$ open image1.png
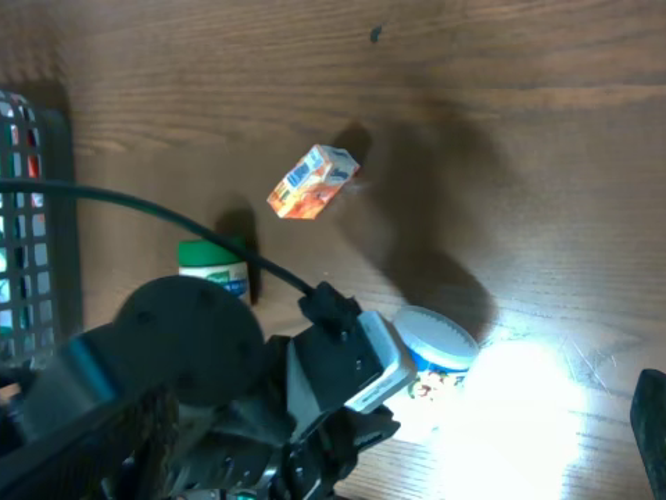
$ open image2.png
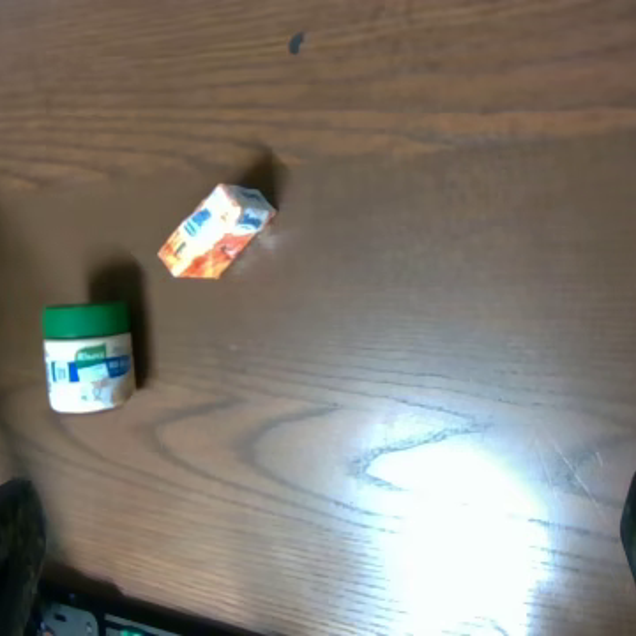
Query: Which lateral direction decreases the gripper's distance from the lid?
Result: Left.
